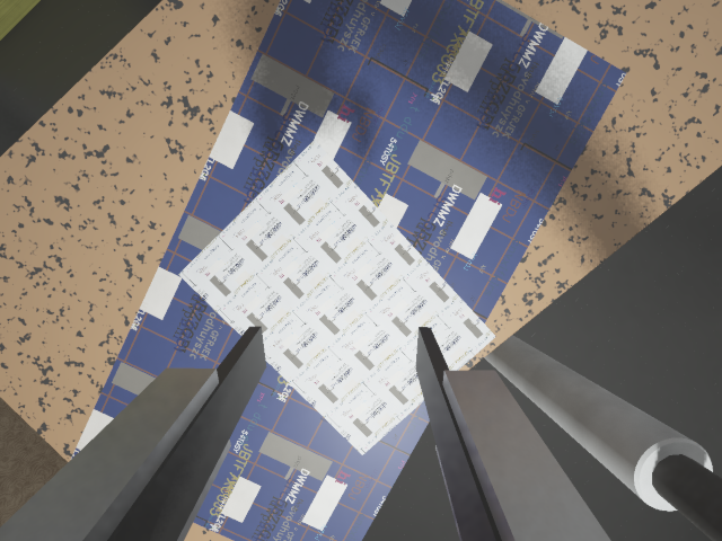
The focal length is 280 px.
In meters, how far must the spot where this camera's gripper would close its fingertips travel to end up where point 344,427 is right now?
0.26

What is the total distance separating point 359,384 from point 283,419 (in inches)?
3.85

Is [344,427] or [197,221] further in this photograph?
[344,427]

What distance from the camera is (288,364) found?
1.059 ft

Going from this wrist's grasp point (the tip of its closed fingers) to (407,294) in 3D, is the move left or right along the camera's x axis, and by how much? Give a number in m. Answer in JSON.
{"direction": "right", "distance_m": 0.061}

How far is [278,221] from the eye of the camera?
0.31 meters

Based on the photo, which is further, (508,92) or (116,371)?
(116,371)

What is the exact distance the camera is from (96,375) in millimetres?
322

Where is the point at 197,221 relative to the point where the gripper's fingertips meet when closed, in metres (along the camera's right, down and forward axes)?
(-0.169, -0.086, 0.185)

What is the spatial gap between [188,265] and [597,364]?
61.78 inches

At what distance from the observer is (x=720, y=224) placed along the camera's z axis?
1.17 m

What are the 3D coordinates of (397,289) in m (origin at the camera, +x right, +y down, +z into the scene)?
(0.041, 0.021, 0.316)

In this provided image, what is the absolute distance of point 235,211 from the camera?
0.31 meters

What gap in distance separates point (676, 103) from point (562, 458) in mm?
1504

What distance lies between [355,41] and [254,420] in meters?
0.43

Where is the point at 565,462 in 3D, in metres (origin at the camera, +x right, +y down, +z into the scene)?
(0.915, 0.859, 1.259)

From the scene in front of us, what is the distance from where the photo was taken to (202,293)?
0.31 m

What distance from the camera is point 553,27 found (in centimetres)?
29.3

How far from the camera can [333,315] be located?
31.8 cm

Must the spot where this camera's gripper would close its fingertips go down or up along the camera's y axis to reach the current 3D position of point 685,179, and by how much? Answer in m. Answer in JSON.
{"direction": "up", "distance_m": 0.132}

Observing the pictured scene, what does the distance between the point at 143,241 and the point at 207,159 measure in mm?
114

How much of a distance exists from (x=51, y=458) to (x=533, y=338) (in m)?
1.44

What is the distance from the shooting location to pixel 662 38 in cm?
29.5

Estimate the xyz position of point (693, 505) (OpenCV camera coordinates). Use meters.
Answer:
(0.327, 0.231, 0.277)
